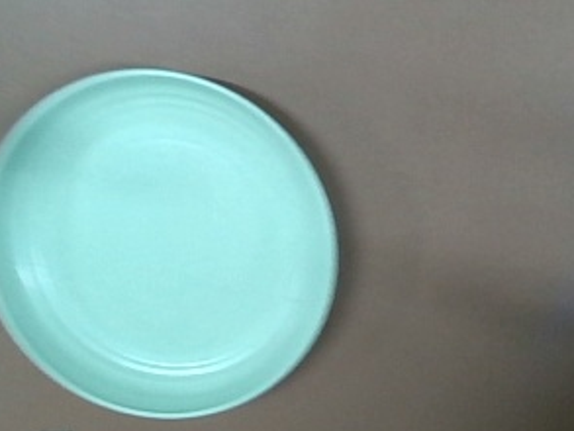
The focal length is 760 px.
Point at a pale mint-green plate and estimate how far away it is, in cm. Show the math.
Location: (157, 243)
Opposite edges: (156, 71), (156, 416)
Size in pixels = 416 − 71 = 345 px
Actual size ≈ 19.7 cm
Distance from the camera = focal length × actual size ÷ size in pixels = 760 × 19.7 ÷ 345 = 43.4 cm
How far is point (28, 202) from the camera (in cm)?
42.9
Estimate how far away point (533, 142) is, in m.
0.417
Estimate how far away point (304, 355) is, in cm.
42.7
